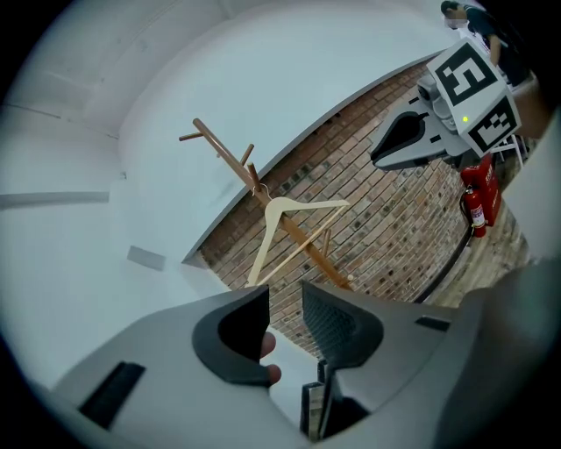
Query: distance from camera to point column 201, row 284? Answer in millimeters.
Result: The depth is 670 mm.
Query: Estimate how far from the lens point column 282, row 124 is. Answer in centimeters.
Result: It's about 50.0 cm away.
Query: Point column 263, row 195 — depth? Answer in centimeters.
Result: Roughly 37.9 cm from the viewpoint.
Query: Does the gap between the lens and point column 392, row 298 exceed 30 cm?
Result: Yep.
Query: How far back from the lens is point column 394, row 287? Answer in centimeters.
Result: The depth is 64.6 cm.
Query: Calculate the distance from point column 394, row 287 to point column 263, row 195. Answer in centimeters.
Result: About 95.3 cm apart.
